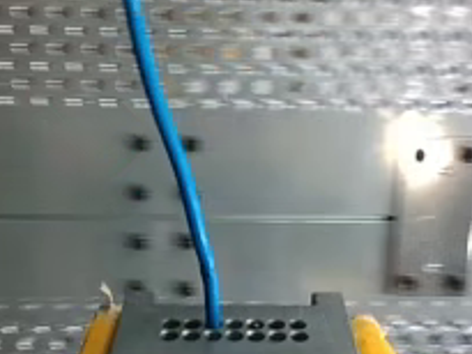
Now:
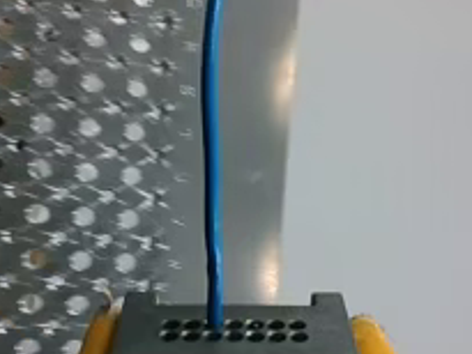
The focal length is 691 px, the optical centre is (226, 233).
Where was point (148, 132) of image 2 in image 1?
out of view
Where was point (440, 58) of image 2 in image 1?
out of view
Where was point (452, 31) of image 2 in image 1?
out of view
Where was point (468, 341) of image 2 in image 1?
out of view
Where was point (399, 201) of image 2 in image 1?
out of view
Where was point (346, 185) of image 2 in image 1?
out of view
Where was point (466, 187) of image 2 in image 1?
out of view
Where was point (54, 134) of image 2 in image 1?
out of view
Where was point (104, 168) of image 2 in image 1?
out of view
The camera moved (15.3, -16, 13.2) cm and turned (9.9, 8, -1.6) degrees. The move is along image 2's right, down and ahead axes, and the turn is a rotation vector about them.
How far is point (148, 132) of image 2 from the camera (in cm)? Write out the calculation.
Match in image 1: out of view, so can't triangulate
Depth: about 31.8 cm
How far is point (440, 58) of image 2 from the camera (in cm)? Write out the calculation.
Match in image 1: out of view, so can't triangulate
Depth: about 34.7 cm
